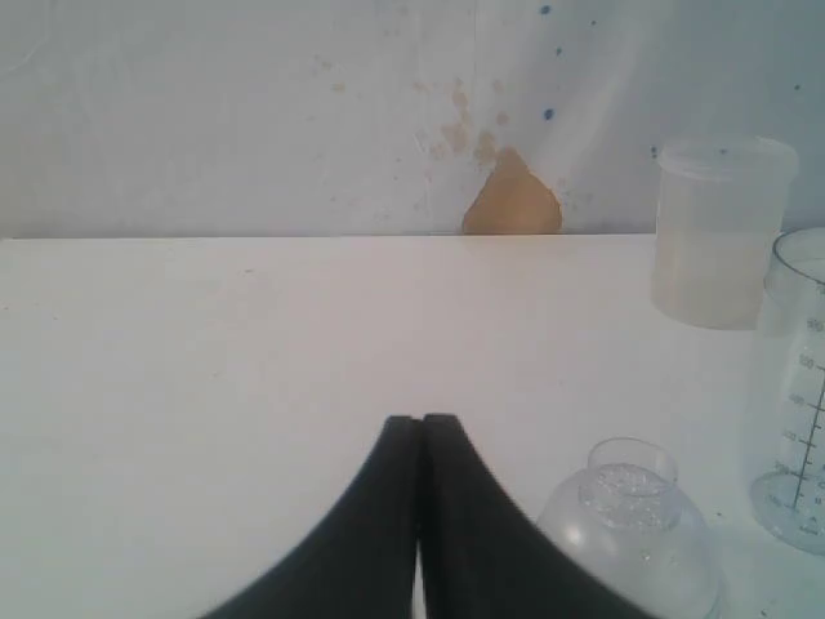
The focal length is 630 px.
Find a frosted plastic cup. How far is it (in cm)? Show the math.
Position in the image: (723, 192)
Edge pixels: (719, 328), (730, 137)
Size in the image = sqrt((730 - 719)^2 + (328 - 137)^2) = 191 px
Physical size: about 15.2 cm
Distance = focal length * physical size / size in the image = 630 * 15.2 / 191 = 50.1 cm
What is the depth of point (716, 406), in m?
0.43
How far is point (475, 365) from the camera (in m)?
0.49
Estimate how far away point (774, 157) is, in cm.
47.9
